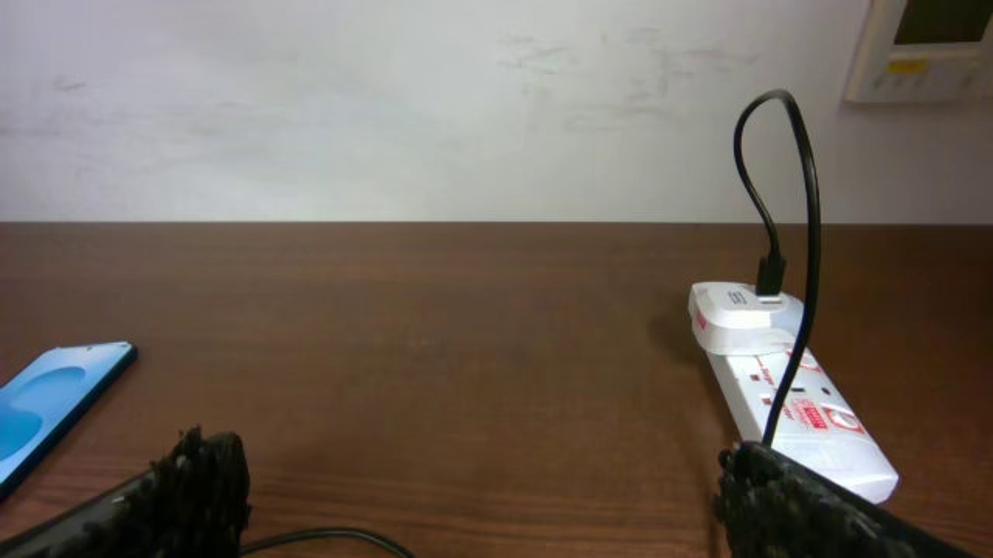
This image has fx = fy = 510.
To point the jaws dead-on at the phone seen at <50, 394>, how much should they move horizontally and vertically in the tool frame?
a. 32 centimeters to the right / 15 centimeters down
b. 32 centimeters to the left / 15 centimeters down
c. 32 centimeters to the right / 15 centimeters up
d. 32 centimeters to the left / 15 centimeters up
b.
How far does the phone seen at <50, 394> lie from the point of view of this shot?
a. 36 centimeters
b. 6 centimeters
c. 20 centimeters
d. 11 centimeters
a.
